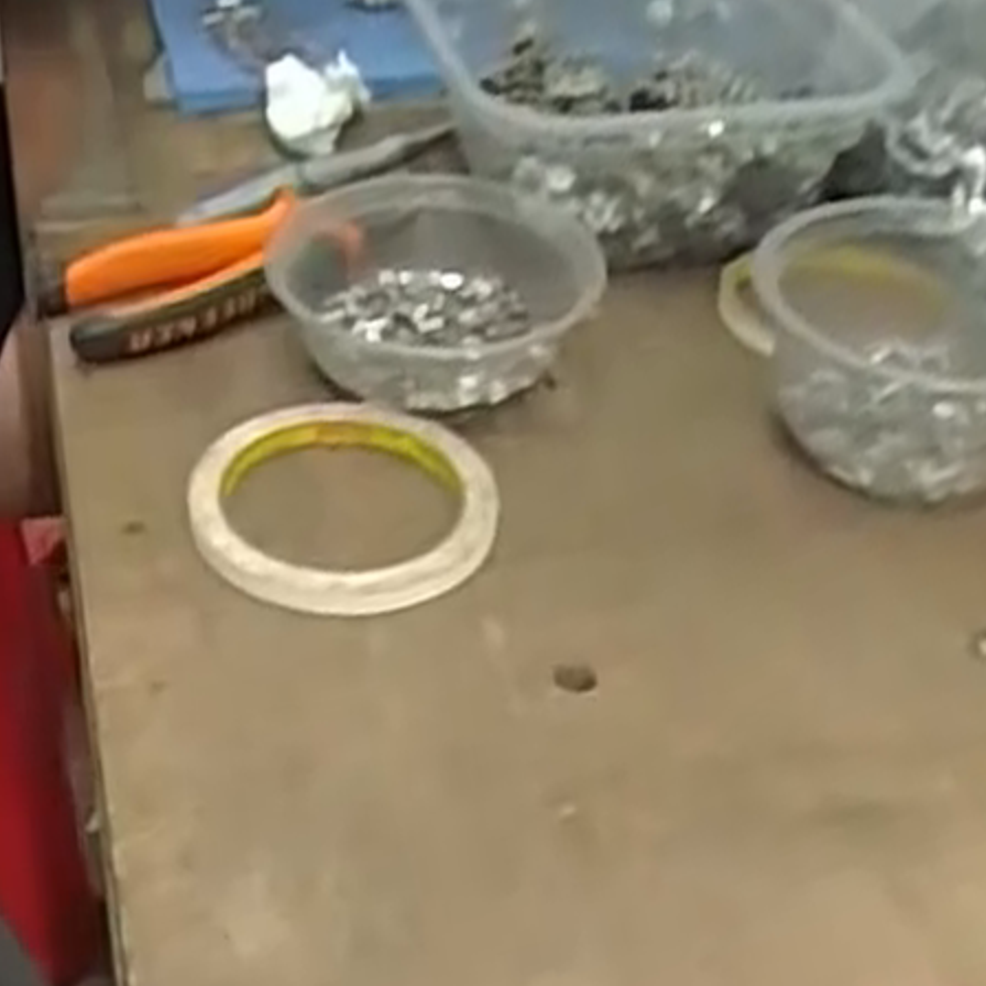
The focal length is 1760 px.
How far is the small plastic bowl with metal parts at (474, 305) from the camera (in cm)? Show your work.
Edges: (268, 281), (608, 281)
True size: about 12.3 cm
Size in pixels = 608 - 268 = 340 px
Depth = focal length * true size / size in pixels = 1760 * 12.3 / 340 = 63.7 cm
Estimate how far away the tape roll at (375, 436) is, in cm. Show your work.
Edges: (185, 502), (501, 502)
True size: about 10.2 cm
Size in pixels = 501 - 185 = 316 px
Depth = focal length * true size / size in pixels = 1760 * 10.2 / 316 = 56.8 cm
